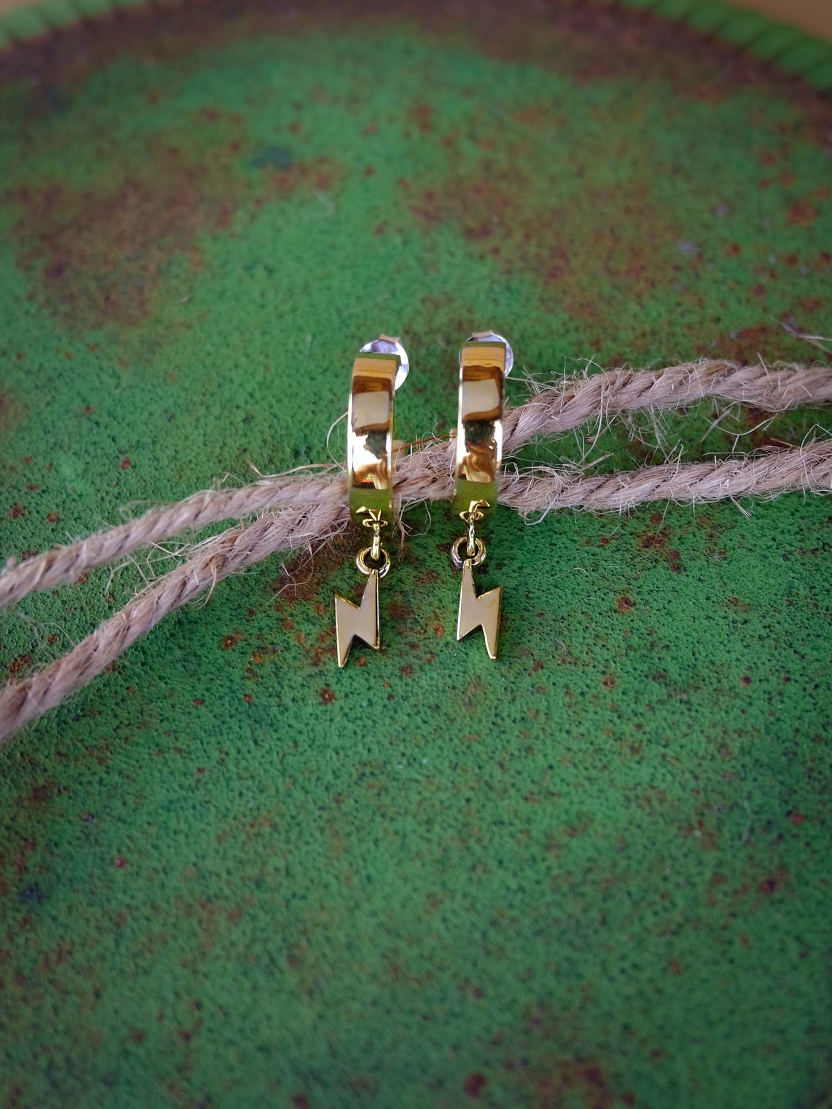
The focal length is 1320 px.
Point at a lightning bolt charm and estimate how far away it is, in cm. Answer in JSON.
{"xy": [357, 619], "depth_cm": 10.2}
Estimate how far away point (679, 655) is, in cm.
10.3
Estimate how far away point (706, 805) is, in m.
0.10
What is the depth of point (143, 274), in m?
0.12
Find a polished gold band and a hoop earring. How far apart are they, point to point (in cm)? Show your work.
Polished gold band: at (478, 425), depth ≈ 9.8 cm
Hoop earring: at (371, 481), depth ≈ 9.9 cm
Gap in the image plane ≈ 0.9 cm
Depth gap = 9.9 − 9.8 = 0.1 cm
Straight-line distance = √(gap in the image plane² + depth gap²) = √(0.9² + 0.1²) = 0.9 cm
